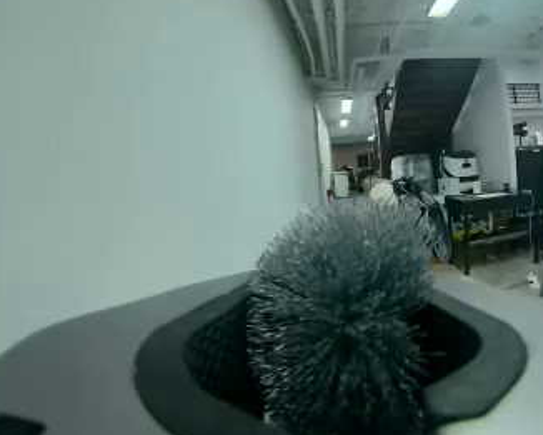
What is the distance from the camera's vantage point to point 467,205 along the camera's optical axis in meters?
2.109

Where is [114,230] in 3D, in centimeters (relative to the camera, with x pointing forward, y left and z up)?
(46.6, 29.6, -3.6)

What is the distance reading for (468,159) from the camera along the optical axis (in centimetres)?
317.3

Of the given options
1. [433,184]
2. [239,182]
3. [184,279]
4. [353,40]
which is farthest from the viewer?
[433,184]

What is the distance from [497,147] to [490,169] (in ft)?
1.273

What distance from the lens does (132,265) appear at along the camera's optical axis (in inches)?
19.99

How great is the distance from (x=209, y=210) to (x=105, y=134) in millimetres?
412

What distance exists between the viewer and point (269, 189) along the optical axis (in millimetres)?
1426

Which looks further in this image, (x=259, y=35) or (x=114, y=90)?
(x=259, y=35)

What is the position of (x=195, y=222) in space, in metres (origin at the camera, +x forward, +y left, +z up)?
(0.732, 0.214, -0.018)

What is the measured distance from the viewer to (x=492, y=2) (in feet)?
4.108

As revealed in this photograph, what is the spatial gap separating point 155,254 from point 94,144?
10.55 inches

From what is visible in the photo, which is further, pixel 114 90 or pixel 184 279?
pixel 184 279

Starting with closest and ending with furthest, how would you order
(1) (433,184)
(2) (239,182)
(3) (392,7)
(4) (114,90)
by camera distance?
(4) (114,90), (2) (239,182), (3) (392,7), (1) (433,184)

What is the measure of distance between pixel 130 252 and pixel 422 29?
3.287m

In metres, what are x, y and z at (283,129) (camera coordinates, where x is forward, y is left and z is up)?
(1.803, -0.080, 0.654)

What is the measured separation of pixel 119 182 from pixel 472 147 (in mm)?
4711

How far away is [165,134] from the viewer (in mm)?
596

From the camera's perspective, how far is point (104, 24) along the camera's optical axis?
0.363 m

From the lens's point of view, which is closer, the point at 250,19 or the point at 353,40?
the point at 250,19

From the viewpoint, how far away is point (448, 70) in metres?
2.613

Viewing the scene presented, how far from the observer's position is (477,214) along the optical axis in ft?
6.889

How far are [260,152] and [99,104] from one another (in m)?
0.942
